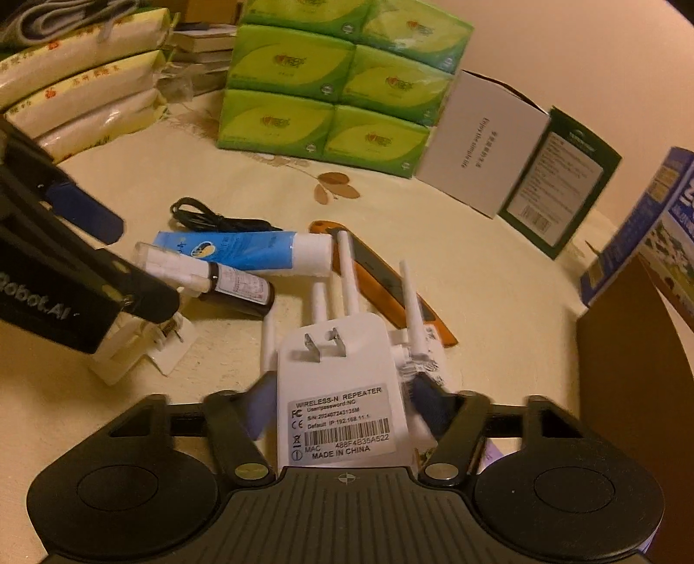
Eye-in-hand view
### Check whether the distance from the camera to point (433, 284) is below 200 millimetres. Write 1 for yes and 0 for no.
0

### Depth to point (484, 151), please.
Estimated at 380 millimetres.

### What depth would a depth sensor at the camera report for point (265, 301)?
190 millimetres, roughly.

### Checking: how far is point (401, 509) from point (551, 411)?
Best guess: 56 millimetres.

### Which one's nearer, point (401, 509) or point (551, 411)?
point (401, 509)

### What's the camera depth reading for point (303, 102)?
Roughly 323 millimetres from the viewpoint.

### Work out how far point (296, 95) is from the camera's viewpoint.
The depth is 318 millimetres.

### Please determine how far apart point (484, 151) and point (265, 301) are.
It comes to 364 millimetres.

